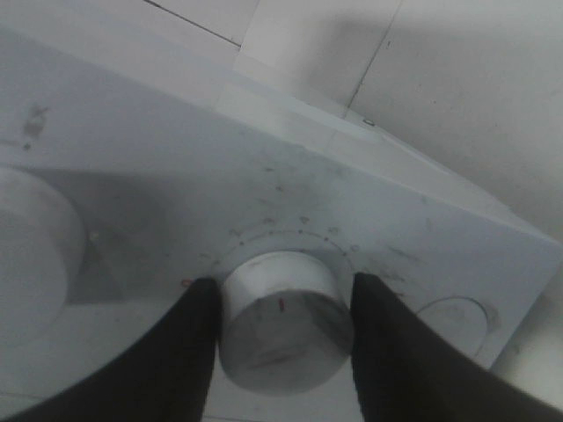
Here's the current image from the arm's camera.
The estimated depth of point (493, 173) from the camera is 22 centimeters.
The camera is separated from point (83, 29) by 12 centimeters.
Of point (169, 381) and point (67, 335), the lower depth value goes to point (169, 381).
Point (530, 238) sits 15 centimeters from the camera.
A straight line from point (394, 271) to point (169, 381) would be 9 centimeters long.
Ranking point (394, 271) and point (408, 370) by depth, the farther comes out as point (394, 271).
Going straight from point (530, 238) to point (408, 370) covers 10 centimeters.
